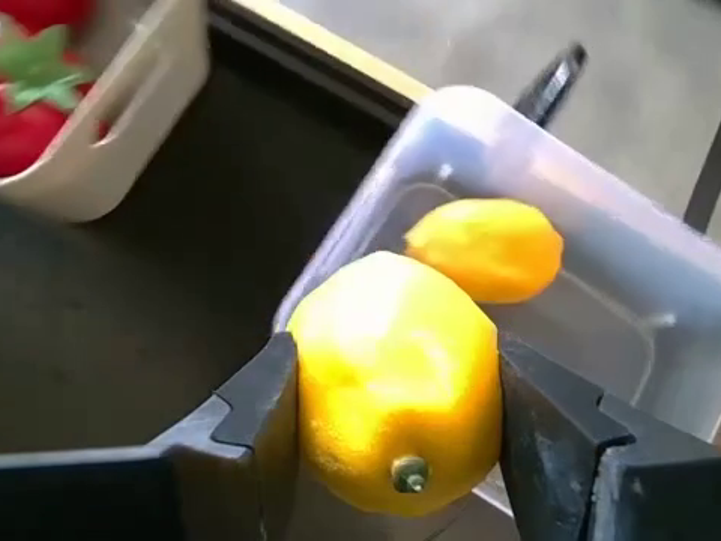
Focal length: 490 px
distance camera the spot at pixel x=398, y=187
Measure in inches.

10.4 inches

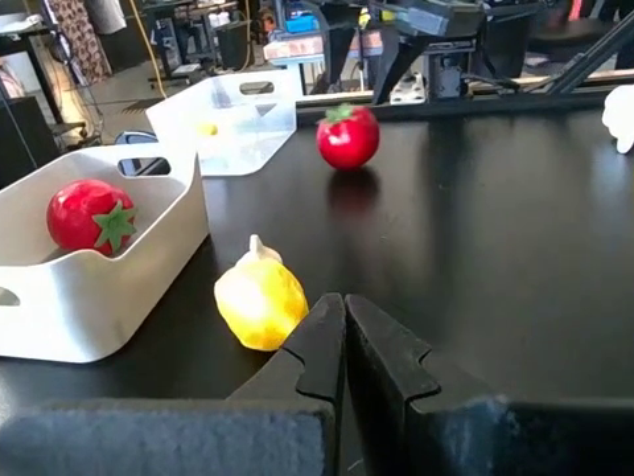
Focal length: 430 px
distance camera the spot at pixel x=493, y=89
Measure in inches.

24.2 inches

